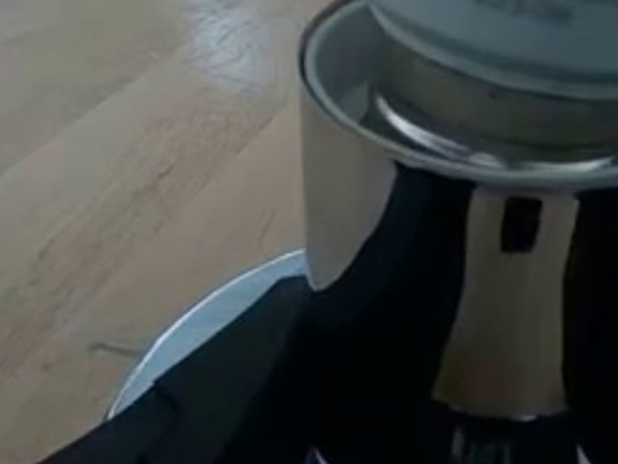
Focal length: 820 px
Between pixel <274, 120> and pixel <277, 308>, which is further from where the shot was taken?

Pixel <274, 120>.

Give the depth of the chrome socket near <515, 262> relative to the camera. Answer in cm.

7.1 centimeters.

From where the camera sits, does pixel <510, 135> lie nearer than pixel <262, 168>?

Yes.

Give me the depth of pixel <208, 135>. Answer in cm.

21.1 centimeters.

Is pixel <490, 74> or is pixel <155, 219> the farther one from the camera?

Pixel <155, 219>.

If you measured straight from the chrome socket near <515, 262> to pixel <274, 120> with a ruler, what would you get? Answer in cm.

15.2 centimeters.

